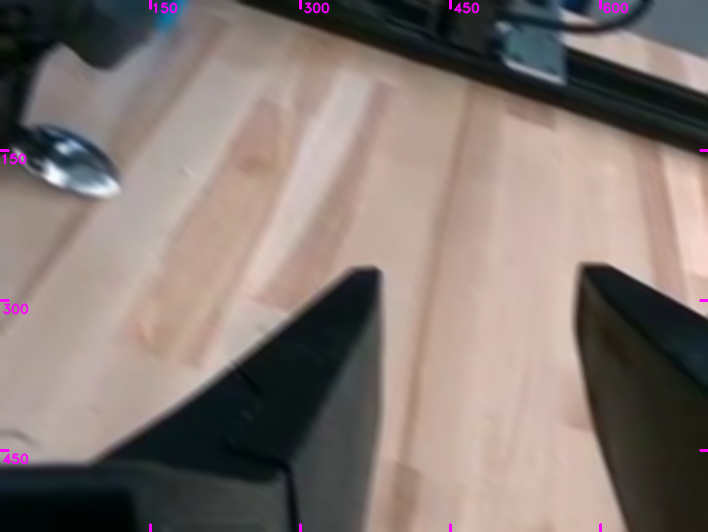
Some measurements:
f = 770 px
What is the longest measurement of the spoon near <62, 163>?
6 cm.
